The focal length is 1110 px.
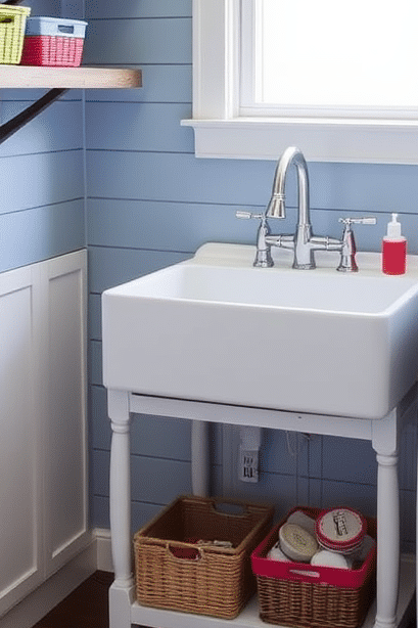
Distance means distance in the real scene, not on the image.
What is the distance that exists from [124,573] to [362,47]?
4.71ft

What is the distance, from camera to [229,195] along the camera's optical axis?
2942 mm

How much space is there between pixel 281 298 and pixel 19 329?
653 millimetres

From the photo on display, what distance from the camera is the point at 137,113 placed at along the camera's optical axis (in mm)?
2992

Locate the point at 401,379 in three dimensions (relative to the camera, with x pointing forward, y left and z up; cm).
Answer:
(243, -42, -14)

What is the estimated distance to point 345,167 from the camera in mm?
2798

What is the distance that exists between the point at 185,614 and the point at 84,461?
623 mm

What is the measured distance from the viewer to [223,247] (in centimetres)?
294

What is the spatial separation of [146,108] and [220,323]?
2.72 feet

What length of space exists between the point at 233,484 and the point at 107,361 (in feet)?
2.23

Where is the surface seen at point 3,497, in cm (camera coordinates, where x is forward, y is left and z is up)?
(276, 49, -43)

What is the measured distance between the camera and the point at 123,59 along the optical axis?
2.97 meters

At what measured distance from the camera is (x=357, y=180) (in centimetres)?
280

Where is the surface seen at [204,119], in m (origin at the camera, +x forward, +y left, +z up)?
(2.89, 0.01, 0.51)

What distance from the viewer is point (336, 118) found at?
9.33 feet

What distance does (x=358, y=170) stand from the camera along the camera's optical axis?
2788 mm

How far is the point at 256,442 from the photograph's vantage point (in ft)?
9.73

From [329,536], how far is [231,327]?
62 cm
